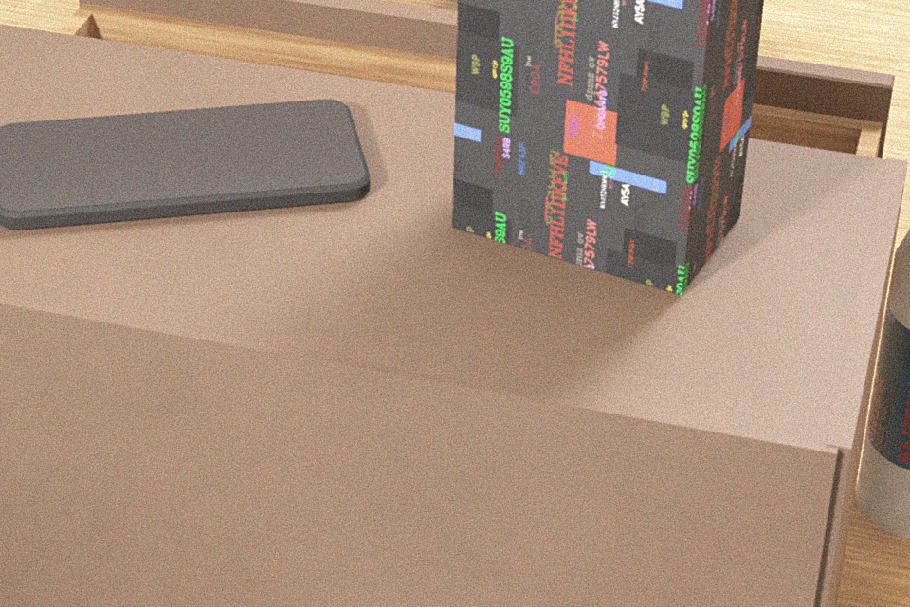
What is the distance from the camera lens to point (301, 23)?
1.031 meters

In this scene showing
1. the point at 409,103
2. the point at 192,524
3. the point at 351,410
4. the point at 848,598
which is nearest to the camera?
the point at 351,410

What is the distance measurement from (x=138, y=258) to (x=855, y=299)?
26.5 cm

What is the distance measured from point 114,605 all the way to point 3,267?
5.75 inches

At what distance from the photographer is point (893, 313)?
3.320 feet

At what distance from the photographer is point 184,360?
0.797 m

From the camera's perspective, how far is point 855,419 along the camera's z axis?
0.759m

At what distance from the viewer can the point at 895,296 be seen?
100.8cm

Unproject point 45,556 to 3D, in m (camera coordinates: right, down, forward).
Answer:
(-0.160, 0.099, 0.872)

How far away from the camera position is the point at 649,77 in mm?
775

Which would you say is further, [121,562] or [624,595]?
[121,562]

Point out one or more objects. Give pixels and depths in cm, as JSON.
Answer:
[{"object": "phone", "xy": [179, 163], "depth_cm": 87.0}]

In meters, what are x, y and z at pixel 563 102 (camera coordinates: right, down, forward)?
(0.039, -0.071, 0.797)

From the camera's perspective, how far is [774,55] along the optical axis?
1.448m

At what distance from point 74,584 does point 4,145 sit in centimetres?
17.4

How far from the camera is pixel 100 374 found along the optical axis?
31.94 inches

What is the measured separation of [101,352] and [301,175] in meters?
0.112

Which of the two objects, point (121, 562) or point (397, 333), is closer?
point (397, 333)
